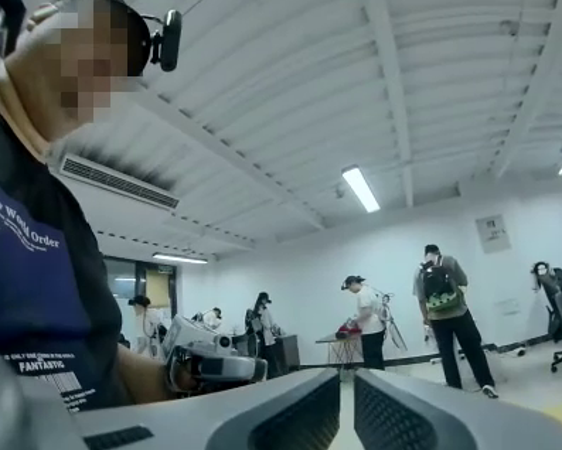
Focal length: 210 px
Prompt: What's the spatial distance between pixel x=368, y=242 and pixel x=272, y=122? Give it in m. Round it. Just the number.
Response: 2.6

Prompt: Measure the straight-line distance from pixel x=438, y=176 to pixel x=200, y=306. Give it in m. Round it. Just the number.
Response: 6.0

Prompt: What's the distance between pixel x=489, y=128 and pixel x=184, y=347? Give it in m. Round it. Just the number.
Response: 3.2

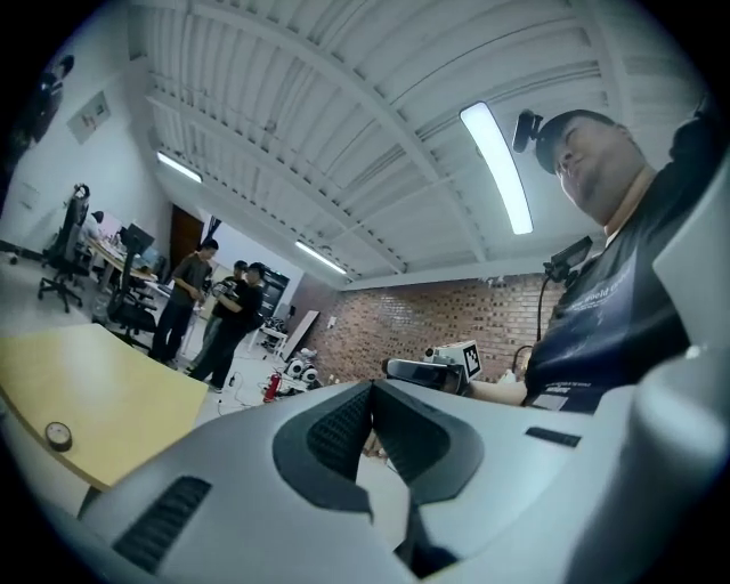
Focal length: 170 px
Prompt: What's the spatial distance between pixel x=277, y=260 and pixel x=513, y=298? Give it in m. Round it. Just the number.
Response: 6.8

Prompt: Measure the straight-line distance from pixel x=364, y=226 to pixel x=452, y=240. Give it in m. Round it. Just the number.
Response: 1.4

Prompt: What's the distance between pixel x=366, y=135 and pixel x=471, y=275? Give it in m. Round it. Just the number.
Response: 2.1

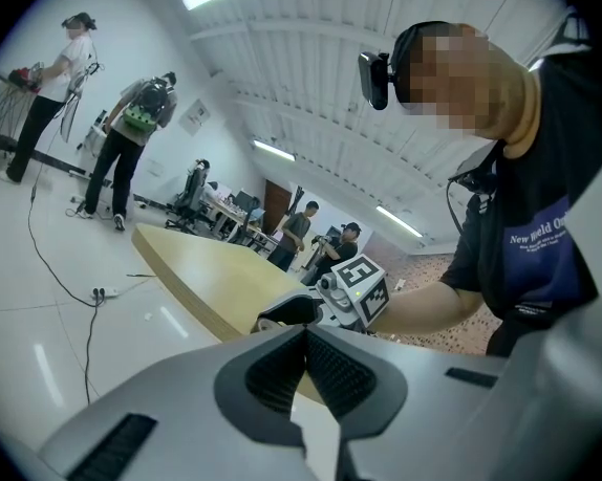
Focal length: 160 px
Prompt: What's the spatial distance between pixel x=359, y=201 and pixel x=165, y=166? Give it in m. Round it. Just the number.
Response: 4.5

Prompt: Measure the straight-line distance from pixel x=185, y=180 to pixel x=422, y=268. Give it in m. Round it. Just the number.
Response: 5.7

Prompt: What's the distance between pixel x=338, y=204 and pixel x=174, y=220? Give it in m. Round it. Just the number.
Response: 3.8

